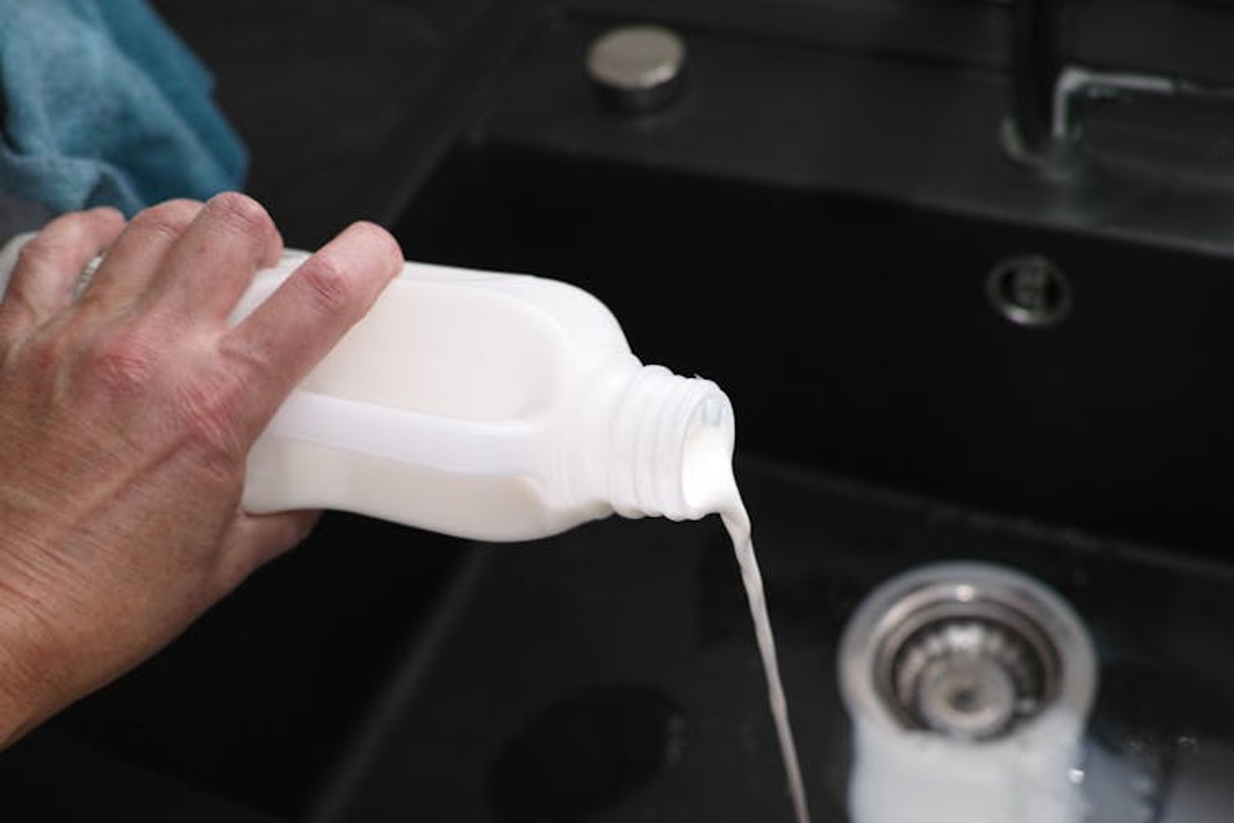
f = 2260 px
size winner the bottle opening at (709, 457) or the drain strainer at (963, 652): drain strainer
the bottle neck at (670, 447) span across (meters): 0.042
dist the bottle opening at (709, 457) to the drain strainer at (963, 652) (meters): 0.264
